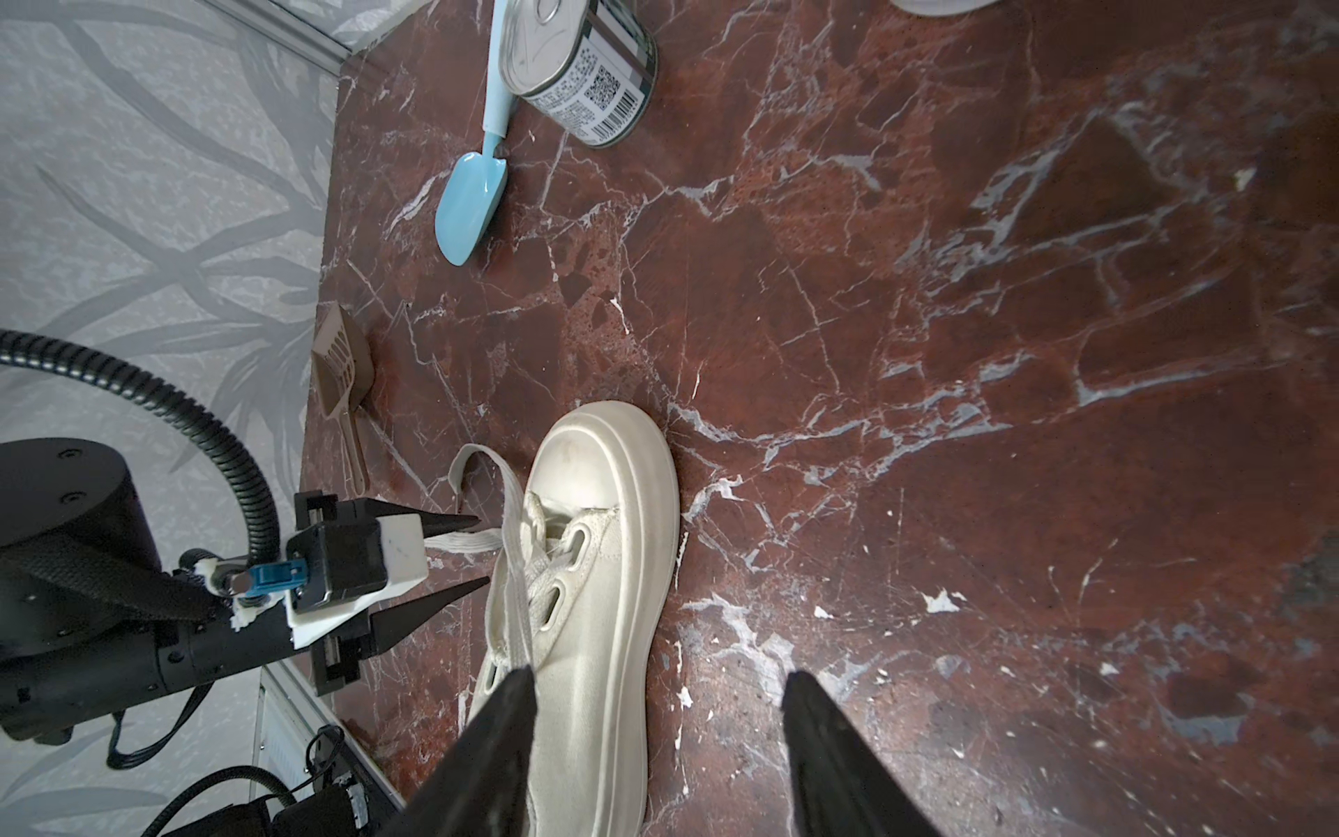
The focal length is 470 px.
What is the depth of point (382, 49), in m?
0.523
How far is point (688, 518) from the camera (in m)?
0.268
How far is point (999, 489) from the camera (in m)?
0.186
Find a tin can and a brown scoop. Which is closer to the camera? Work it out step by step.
Tin can: at (579, 50), depth ≈ 25.2 cm
Brown scoop: at (341, 358), depth ≈ 50.6 cm
Compare the depths: 25.2 < 50.6
Answer: tin can
